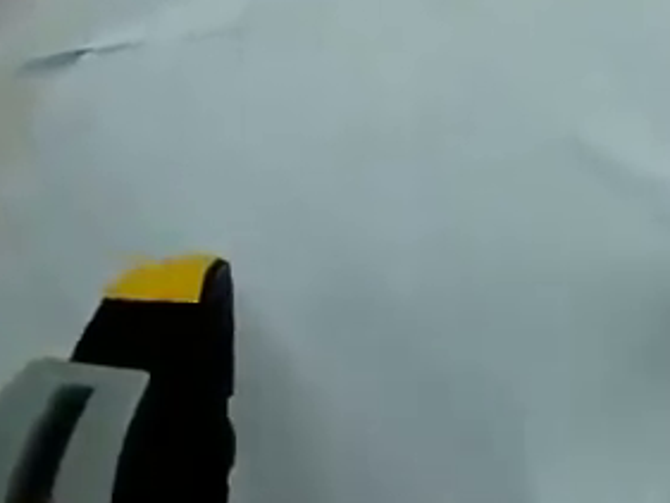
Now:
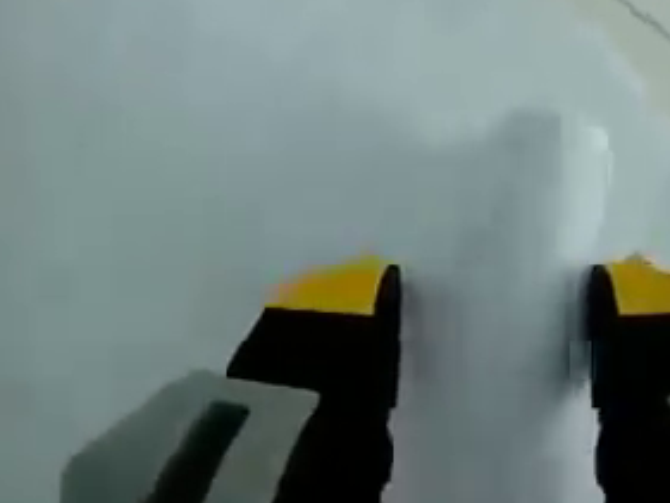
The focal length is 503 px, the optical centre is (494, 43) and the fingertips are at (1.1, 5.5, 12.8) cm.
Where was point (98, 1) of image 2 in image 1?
[148, 121]
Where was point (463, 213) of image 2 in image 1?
[559, 198]
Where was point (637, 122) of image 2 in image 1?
out of view
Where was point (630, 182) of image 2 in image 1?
out of view
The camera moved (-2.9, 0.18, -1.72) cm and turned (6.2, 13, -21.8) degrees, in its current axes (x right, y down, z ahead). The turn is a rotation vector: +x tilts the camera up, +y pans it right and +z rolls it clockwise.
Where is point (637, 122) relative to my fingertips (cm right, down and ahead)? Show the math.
Match in image 1: out of view, so can't triangulate
Depth by eye ≈ 23.5 cm
Right of the camera ≈ 6.9 cm
Down from the camera ≈ 3.9 cm
From the fingertips = (right, down, depth) − fingertips = (6.9, 3.9, 23.5) − (1.1, 5.5, 12.8) = (5.8, -1.6, 10.7) cm
Is that point where the fingertips would close? no
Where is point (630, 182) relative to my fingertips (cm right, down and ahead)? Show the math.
Match in image 1: out of view, so can't triangulate
Depth by eye ≈ 19.9 cm
Right of the camera ≈ 5.7 cm
Down from the camera ≈ 5.8 cm
From the fingertips = (right, down, depth) − fingertips = (5.7, 5.8, 19.9) − (1.1, 5.5, 12.8) = (4.6, 0.3, 7.1) cm
Is that point where the fingertips would close? no
